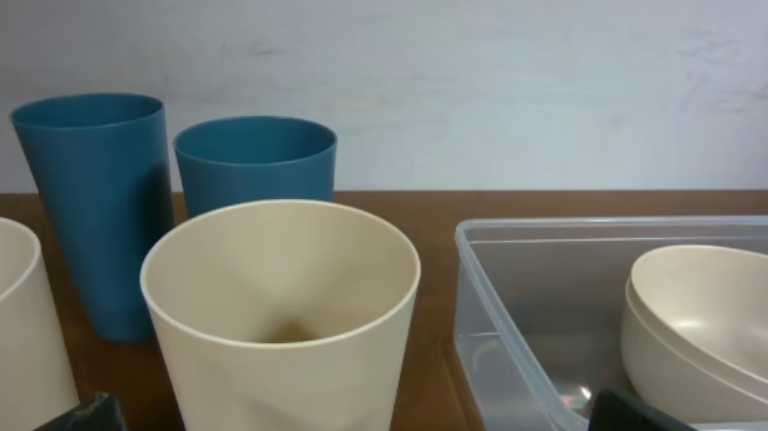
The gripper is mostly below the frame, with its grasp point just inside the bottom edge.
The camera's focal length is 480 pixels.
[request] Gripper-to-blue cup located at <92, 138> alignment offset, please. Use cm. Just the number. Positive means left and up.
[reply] (15.8, 0.6)
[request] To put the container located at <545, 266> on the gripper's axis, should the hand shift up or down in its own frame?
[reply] down
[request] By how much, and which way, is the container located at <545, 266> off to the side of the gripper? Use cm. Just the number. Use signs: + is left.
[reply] -13.5
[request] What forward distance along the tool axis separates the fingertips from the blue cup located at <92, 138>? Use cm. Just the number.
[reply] 20.7
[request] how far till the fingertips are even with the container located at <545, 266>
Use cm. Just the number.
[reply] 24.5
